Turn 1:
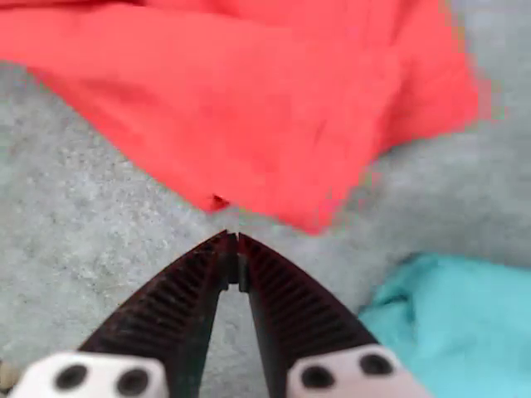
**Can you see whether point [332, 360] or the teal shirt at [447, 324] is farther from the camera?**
As for point [332, 360] and the teal shirt at [447, 324], the farther away is the teal shirt at [447, 324].

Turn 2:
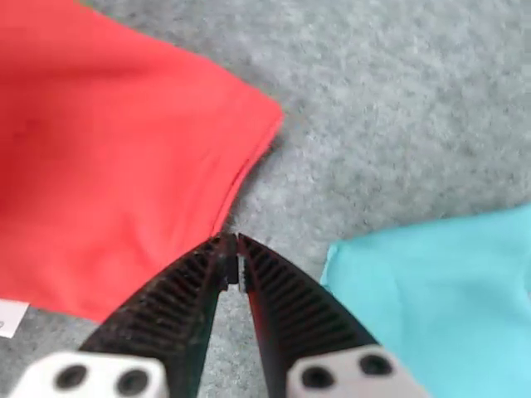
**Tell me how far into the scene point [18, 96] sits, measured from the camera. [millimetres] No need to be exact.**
The depth of point [18, 96] is 178mm.

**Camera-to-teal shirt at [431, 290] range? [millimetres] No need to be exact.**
The scene depth at the teal shirt at [431, 290] is 192mm.

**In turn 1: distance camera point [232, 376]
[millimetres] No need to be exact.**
In camera coordinates, point [232, 376] has a depth of 250mm.

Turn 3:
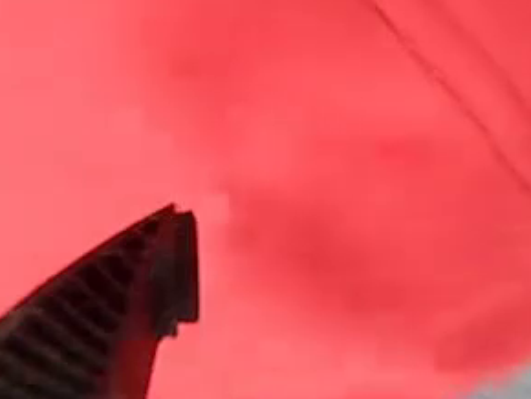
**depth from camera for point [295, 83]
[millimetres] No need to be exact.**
The camera sees point [295, 83] at a depth of 144mm.

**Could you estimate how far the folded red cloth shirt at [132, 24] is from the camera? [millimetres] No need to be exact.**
From the viewpoint of this photo, the folded red cloth shirt at [132, 24] is 145mm away.

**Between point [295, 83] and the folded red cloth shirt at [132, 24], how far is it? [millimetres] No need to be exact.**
The real-world distance between the folded red cloth shirt at [132, 24] and point [295, 83] is approximately 31mm.

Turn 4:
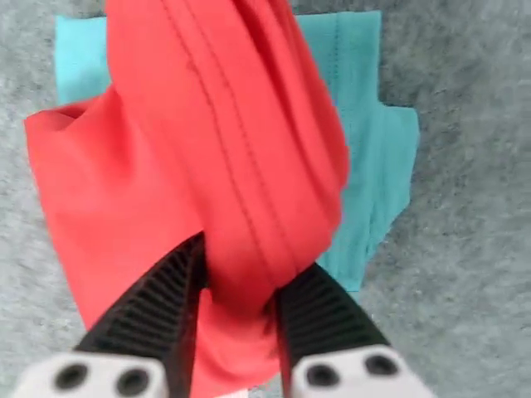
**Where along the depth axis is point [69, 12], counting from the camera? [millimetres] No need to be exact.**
The distance between the lens and point [69, 12] is 193mm.

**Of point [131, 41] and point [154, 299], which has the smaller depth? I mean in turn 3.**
For point [131, 41] versus point [154, 299], closer to the camera is point [154, 299].

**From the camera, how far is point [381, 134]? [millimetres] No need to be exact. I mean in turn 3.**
In camera coordinates, point [381, 134] has a depth of 146mm.

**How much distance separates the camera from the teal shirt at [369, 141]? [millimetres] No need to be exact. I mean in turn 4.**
In camera coordinates, the teal shirt at [369, 141] has a depth of 174mm.

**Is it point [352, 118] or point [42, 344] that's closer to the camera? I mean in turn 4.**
Comparing point [352, 118] and point [42, 344], the smaller distance from the camera belongs to point [352, 118].

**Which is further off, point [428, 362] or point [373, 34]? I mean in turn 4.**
Of point [428, 362] and point [373, 34], the one sitting further away is point [428, 362].

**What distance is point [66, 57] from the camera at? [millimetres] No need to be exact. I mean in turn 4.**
Point [66, 57] appears at a camera distance of 185mm.

